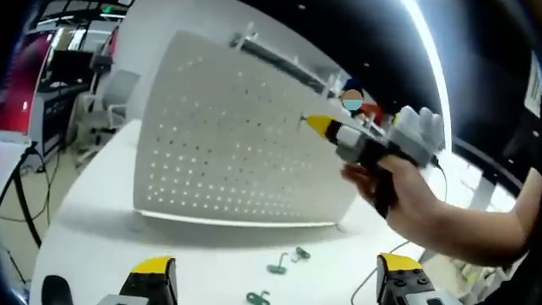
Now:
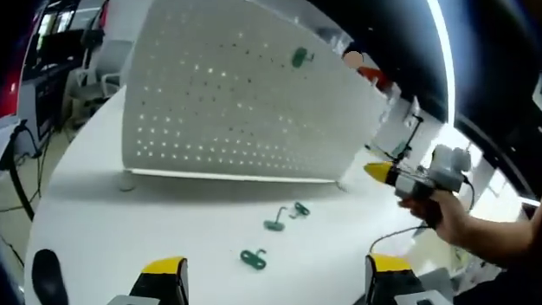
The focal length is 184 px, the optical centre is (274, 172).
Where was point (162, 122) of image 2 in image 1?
[172, 170]
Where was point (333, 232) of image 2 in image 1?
[333, 273]
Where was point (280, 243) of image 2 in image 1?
[282, 285]
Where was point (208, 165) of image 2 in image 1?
[215, 212]
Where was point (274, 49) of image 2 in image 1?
[278, 104]
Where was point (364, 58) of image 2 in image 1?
[364, 95]
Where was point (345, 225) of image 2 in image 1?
[345, 265]
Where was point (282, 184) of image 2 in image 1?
[284, 229]
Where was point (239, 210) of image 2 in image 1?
[244, 255]
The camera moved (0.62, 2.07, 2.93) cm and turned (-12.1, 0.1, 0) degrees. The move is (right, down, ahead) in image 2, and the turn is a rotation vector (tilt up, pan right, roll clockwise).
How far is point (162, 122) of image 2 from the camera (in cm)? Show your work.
Same point in image 1: (172, 170)
Lens distortion: too large to triangulate
Depth ≈ 27.8 cm
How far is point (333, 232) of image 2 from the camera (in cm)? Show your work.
Same point in image 1: (333, 273)
Lens distortion: too large to triangulate
Depth ≈ 43.0 cm
